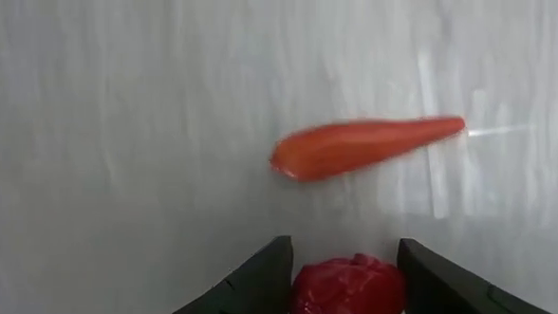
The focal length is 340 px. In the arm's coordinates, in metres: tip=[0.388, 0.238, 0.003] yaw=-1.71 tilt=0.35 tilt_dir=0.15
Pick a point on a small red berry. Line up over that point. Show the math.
Small red berry: pixel (347, 308)
Going straight down, the gripper lands at: (349, 250)
Error right in the image: about 0.000 m
Error up in the image: about -0.011 m
Image right, in the arm's axes = (cos(yaw), sin(yaw)) = (cos(-1.71), sin(-1.71)) = (-0.139, -0.990)
Image up, in the arm's axes = (-sin(yaw), cos(yaw)) = (0.990, -0.139)
Move = error right * image right + error up * image up = 0.000 * (-0.139, -0.990) + (-0.011) * (0.990, -0.139) = (-0.011, 0.002) m
New position = tip + move = (0.388, 0.238) + (-0.011, 0.002) = (0.377, 0.240) m
Length of the move = sqrt((-0.011)^2 + 0.002^2) = 0.011 m
Lined up already (within 0.02 m)? 0.011 < 0.02, so yes
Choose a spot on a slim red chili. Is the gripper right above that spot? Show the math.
Slim red chili: pixel (363, 146)
Going straight down, the gripper lands at: (349, 250)
Error right in the image: about 0.004 m
Error up in the image: about 0.032 m
Image right, in the arm's axes = (cos(yaw), sin(yaw)) = (cos(-1.71), sin(-1.71)) = (-0.139, -0.990)
Image up, in the arm's axes = (-sin(yaw), cos(yaw)) = (0.990, -0.139)
Move = error right * image right + error up * image up = 0.004 * (-0.139, -0.990) + 0.032 * (0.990, -0.139) = (0.031, -0.008) m
New position = tip + move = (0.388, 0.238) + (0.031, -0.008) = (0.419, 0.230) m
Length of the move = sqrt(0.031^2 + (-0.008)^2) = 0.032 m
Lined up (within 0.02 m)? 0.032 >= 0.02, so no
